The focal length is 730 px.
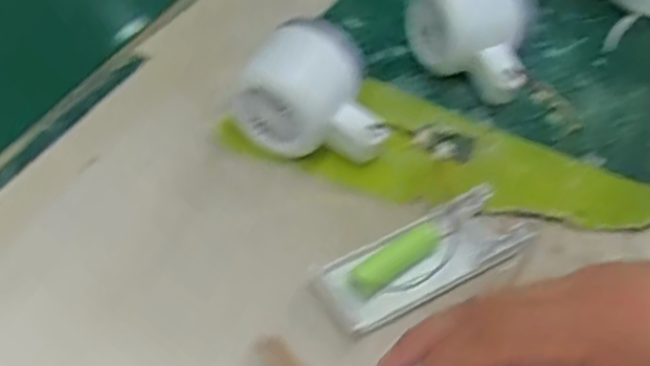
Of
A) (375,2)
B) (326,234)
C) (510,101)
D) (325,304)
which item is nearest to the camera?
(325,304)

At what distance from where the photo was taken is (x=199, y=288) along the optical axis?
0.346m

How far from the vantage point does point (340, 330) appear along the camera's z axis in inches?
12.82

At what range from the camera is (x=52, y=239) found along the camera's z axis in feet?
1.153

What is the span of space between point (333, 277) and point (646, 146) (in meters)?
0.208

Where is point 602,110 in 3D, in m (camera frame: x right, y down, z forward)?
(0.160, -0.042, 0.432)

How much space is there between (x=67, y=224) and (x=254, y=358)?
119 millimetres

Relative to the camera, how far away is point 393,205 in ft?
1.261

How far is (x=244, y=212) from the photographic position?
0.379 meters

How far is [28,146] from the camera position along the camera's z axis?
1.295 ft

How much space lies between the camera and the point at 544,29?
47.9cm

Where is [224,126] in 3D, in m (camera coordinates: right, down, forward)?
(-0.056, -0.032, 0.403)

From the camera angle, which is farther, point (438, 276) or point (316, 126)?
point (316, 126)

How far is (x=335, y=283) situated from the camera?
1.114 feet

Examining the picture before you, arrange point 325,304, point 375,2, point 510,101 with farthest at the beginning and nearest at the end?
1. point 375,2
2. point 510,101
3. point 325,304

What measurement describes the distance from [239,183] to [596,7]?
0.281 metres

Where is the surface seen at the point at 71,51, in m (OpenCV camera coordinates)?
(-0.357, -0.185, 1.021)

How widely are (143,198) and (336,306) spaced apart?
11.9cm

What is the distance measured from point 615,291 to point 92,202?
0.821 ft

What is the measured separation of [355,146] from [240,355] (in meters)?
0.127

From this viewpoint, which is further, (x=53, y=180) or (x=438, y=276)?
(x=53, y=180)

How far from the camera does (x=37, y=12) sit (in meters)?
1.007

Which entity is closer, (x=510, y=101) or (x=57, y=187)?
(x=57, y=187)
